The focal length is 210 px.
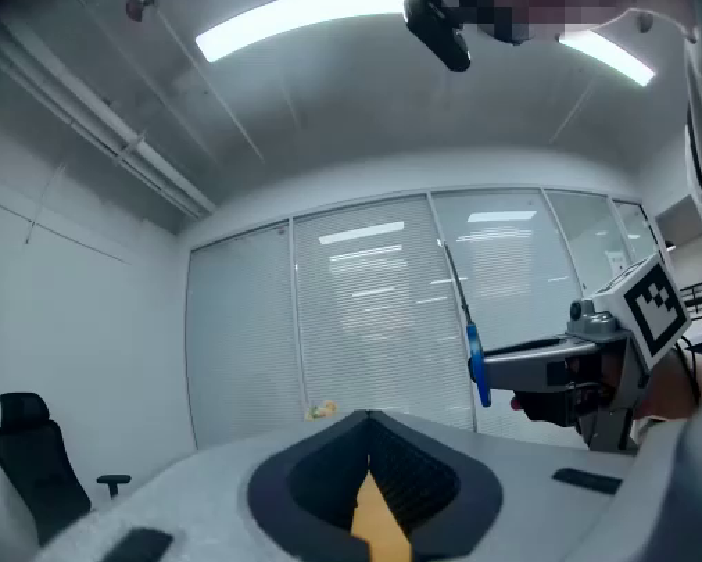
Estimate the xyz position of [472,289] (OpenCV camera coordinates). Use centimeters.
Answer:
(79.6, 3.9, 124.9)

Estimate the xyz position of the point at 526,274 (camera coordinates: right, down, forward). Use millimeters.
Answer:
(1234, -85, 1210)

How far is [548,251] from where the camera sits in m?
1.224

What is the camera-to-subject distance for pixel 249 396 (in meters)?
1.293

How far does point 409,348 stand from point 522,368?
1.172m

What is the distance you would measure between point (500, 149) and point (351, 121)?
4.703 ft

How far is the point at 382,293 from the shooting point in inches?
53.29

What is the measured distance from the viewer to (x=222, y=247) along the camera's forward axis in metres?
1.724

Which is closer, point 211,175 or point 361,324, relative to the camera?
point 361,324

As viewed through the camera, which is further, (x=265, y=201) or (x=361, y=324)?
(x=265, y=201)

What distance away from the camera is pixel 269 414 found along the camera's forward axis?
1230 millimetres

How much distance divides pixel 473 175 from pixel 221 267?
2.228 metres

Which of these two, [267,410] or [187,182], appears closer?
[267,410]

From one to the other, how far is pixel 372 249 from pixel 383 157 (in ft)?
2.851

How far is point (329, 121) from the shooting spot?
1931 mm

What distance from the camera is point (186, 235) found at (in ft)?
6.049

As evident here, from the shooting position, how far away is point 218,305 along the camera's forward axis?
1556mm

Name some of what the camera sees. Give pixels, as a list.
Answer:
- scissors [476,354]
